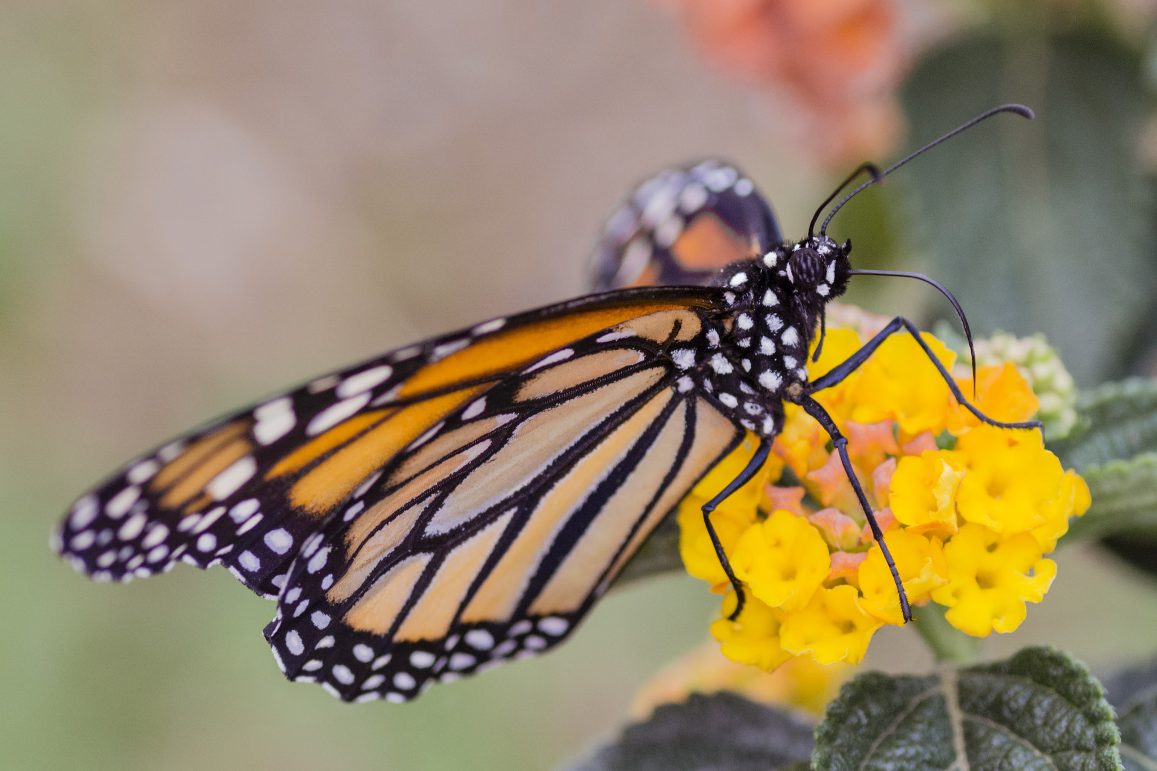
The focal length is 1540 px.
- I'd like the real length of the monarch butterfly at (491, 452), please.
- 0.076m
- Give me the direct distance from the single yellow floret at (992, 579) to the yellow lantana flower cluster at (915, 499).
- 0.007m
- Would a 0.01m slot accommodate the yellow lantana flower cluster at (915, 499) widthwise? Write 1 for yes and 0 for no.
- 0
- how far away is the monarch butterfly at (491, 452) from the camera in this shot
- 0.115m
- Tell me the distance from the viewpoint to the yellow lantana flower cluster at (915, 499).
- 0.092m
